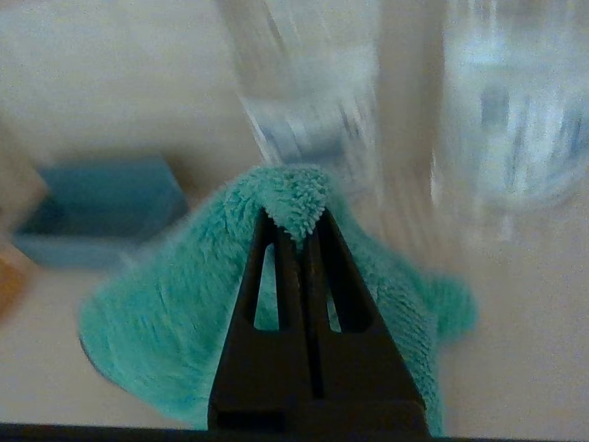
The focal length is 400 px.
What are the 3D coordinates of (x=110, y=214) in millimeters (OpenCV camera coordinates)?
(-131, -5, 271)

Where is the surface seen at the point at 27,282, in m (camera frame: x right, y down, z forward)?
(-0.181, 0.041, 0.253)

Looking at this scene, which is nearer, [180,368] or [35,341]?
[180,368]

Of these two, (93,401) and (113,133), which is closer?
(93,401)

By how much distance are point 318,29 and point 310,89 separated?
2.7cm

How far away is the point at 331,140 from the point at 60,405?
186 mm

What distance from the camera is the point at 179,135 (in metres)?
0.242

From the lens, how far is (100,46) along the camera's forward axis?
0.666 ft

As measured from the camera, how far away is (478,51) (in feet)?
0.485

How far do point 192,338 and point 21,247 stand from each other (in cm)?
18.3

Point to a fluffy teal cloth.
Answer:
(159, 307)

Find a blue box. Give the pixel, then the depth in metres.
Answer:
(100, 208), 0.269 metres

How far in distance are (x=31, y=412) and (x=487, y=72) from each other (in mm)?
255

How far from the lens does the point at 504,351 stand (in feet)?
0.563

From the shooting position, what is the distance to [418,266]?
206 millimetres

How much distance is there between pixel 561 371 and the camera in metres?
0.163

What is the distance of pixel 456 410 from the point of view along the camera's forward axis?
0.519 feet

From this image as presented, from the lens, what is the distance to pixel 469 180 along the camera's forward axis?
176 millimetres

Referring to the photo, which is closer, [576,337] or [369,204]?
[576,337]
